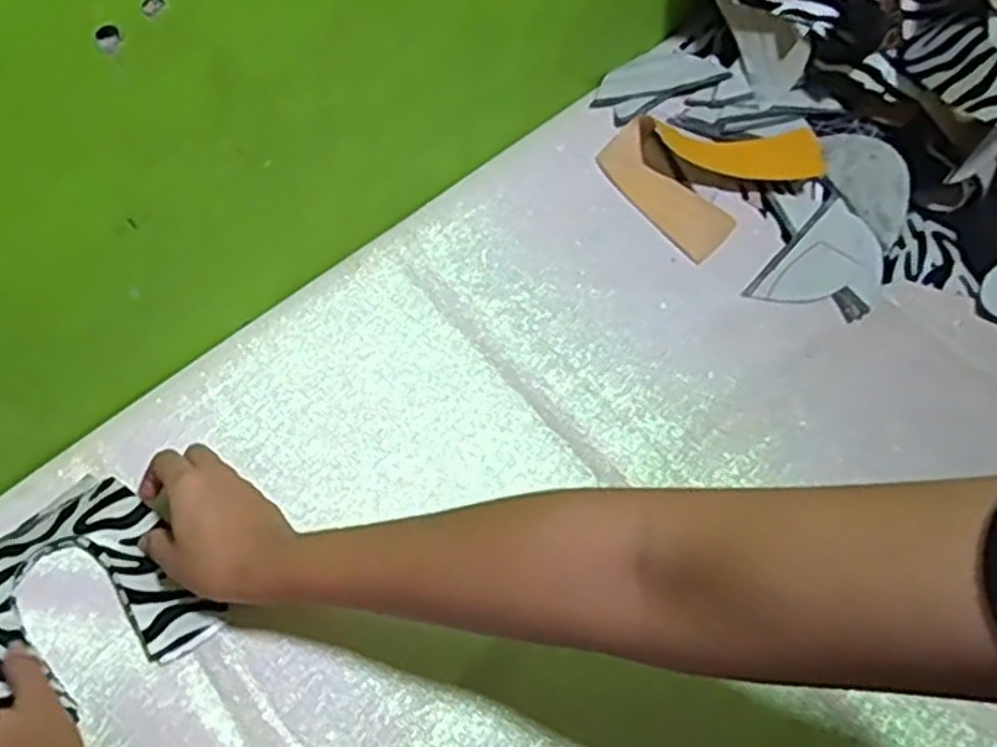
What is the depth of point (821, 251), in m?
0.617
